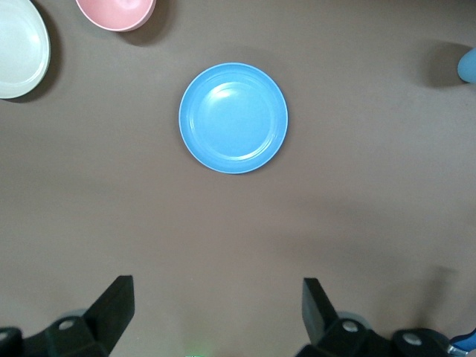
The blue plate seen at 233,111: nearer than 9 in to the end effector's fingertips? Nope.
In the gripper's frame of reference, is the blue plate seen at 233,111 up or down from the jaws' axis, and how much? 5.6 in up.
